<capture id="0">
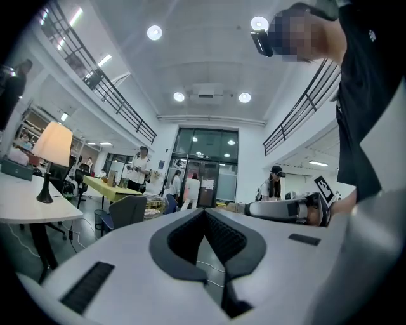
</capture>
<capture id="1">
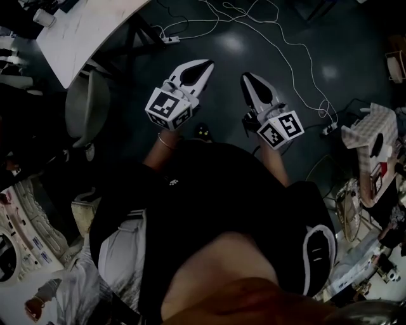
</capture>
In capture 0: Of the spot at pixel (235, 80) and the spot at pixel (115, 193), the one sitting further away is the spot at pixel (235, 80).
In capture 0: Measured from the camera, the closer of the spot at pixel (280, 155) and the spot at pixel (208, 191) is the spot at pixel (280, 155).
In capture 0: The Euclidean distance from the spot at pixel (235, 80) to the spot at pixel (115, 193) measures 5.36 metres.
